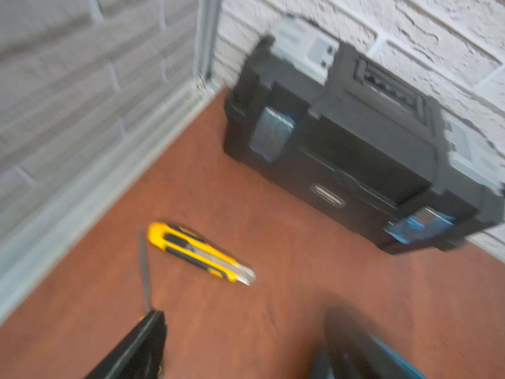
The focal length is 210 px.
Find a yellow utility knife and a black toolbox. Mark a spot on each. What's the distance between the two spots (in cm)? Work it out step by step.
Yellow utility knife: pixel (170, 237), depth ≈ 29.5 cm
Black toolbox: pixel (338, 132), depth ≈ 27.2 cm
Gap across the image ≈ 26.0 cm
Depth gap = 29.5 - 27.2 = 2.3 cm
Total distance = √(gap across the image² + depth gap²) = √(26.0² + 2.3²) = 26.1 cm
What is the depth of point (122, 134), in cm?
36.3
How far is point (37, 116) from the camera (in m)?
0.218
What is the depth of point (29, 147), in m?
0.227
